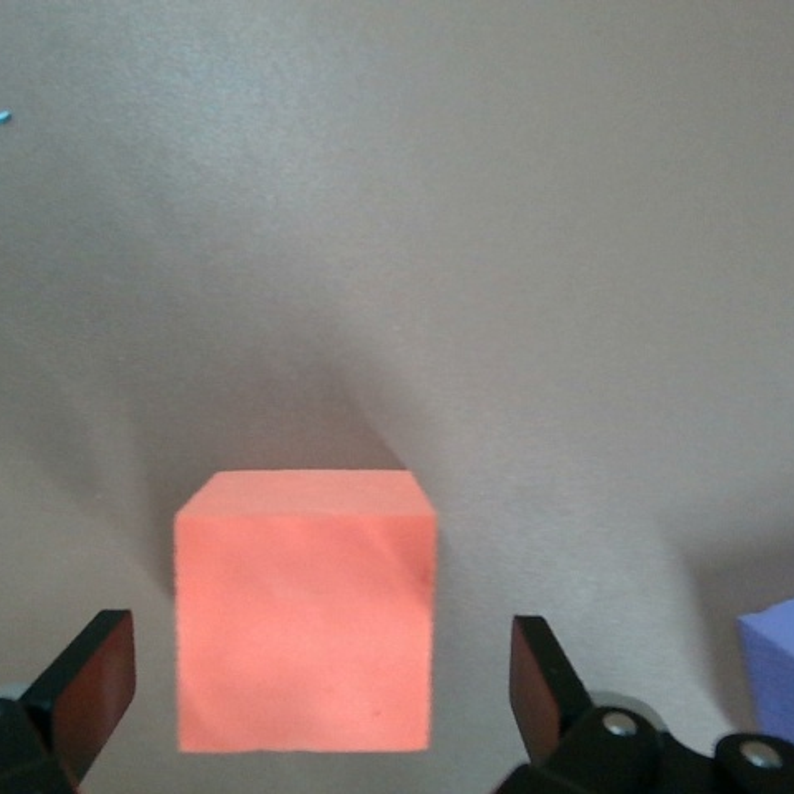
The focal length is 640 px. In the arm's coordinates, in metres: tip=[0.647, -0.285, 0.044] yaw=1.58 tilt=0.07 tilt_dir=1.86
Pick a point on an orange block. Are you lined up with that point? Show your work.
Orange block: pixel (306, 609)
Where the gripper would land: (323, 646)
Gap right in the image ~ -0.004 m
Gap up in the image ~ 0.015 m
Image right, in the arm's axes = (cos(yaw), sin(yaw)) = (cos(1.58), sin(1.58)) = (-0.009, 1.000)
Image up, in the arm's axes = (-sin(yaw), cos(yaw)) = (-1.000, -0.009)
Move = gap right * image right + gap up * image up = -0.004 * (-0.009, 1.000) + 0.015 * (-1.000, -0.009) = (-0.015, -0.004) m
Target = tip + move = (0.647, -0.285) + (-0.015, -0.004) = (0.632, -0.289) m
Length of the move = sqrt((-0.015)**2 + (-0.004)**2) = 0.016 m
Lined up (within 0.02 m)? 0.016 < 0.02, so yes
